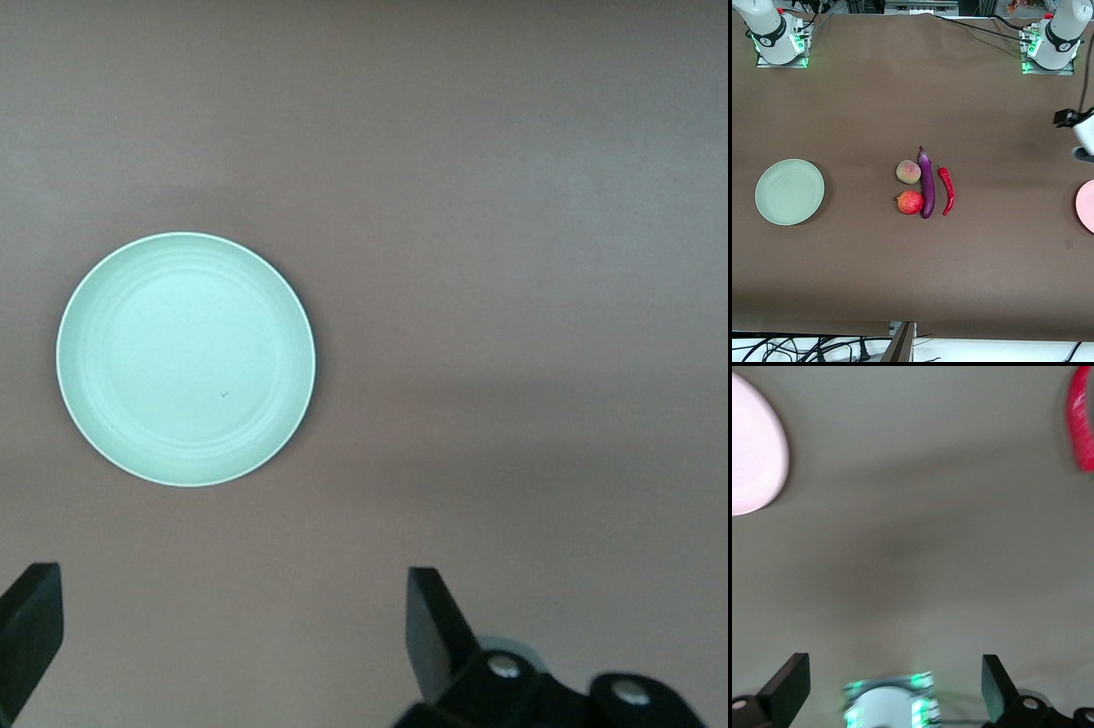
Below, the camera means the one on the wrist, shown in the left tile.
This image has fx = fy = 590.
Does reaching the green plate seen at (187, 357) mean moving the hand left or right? left
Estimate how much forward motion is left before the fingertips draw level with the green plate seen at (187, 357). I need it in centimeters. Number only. 37.6
